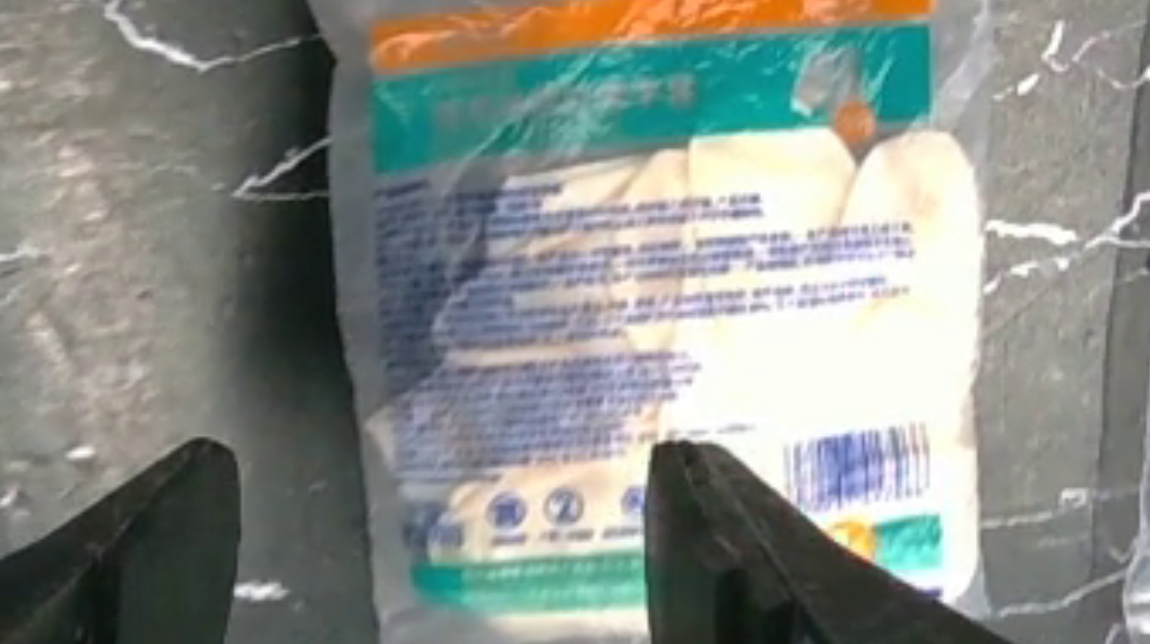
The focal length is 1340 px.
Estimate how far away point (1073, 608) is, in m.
0.222
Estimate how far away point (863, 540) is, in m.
0.199
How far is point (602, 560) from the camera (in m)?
0.198
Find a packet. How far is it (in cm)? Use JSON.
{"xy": [656, 18], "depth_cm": 18.7}
